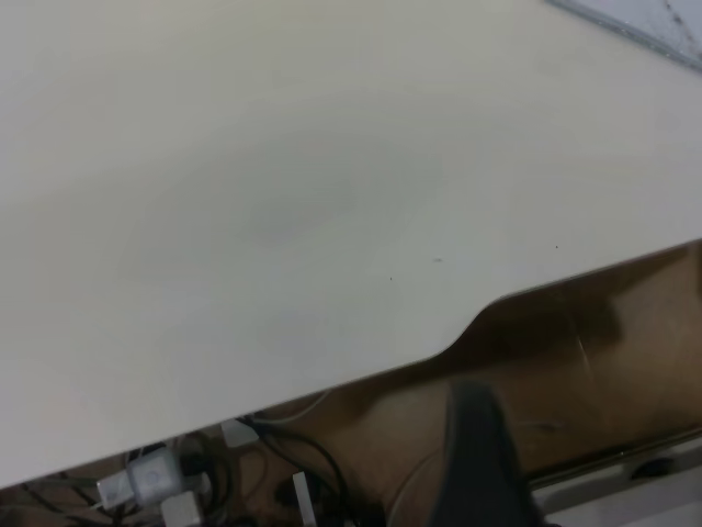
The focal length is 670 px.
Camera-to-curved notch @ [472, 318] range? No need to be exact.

Looks like 18 inches.

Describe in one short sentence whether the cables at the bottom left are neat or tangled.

The cables are tangled together in a messy pile.

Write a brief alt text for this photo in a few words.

Pale tabletop edge above cables on a brown surface

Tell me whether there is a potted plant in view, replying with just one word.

No

